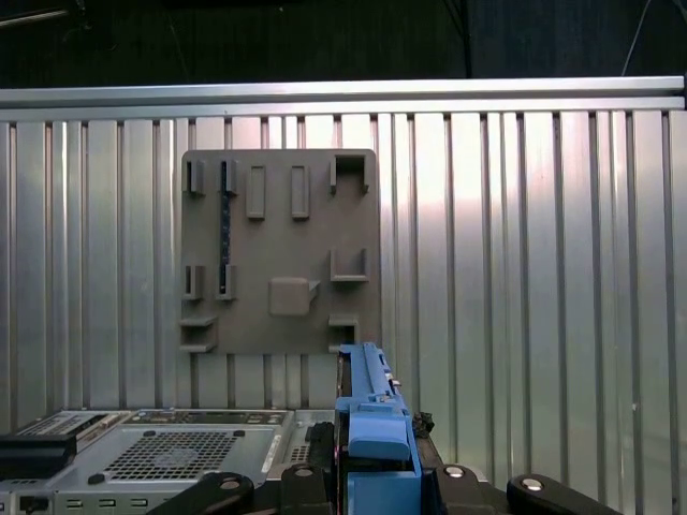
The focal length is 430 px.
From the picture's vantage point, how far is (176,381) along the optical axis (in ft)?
1.484

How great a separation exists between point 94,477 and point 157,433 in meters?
0.083

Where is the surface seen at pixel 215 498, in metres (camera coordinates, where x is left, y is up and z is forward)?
(0.028, -0.052, 0.093)

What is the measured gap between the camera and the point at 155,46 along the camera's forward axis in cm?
125.2

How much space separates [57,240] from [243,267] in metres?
0.207

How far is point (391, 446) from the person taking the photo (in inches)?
4.46

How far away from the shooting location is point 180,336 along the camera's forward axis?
414 mm

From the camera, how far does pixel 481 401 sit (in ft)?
1.481

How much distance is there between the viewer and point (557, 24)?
122.3 cm

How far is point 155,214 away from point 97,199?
0.215ft

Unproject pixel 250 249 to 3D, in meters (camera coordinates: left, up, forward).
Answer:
(0.096, 0.013, 0.442)

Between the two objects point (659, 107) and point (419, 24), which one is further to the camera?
point (419, 24)

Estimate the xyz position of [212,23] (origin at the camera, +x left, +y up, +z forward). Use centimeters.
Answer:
(39.0, 70.9, 125.0)

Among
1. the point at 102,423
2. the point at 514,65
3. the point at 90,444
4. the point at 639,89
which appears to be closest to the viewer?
the point at 90,444

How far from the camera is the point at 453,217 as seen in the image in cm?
45.4

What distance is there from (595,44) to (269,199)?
1.260 metres

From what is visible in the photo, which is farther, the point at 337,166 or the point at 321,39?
the point at 321,39

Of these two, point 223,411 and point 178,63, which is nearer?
point 223,411

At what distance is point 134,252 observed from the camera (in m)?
0.454

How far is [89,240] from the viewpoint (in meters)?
0.454

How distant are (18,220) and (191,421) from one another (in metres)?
0.289

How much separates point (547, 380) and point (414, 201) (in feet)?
0.783

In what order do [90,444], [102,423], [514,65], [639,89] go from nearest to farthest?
1. [90,444]
2. [102,423]
3. [639,89]
4. [514,65]
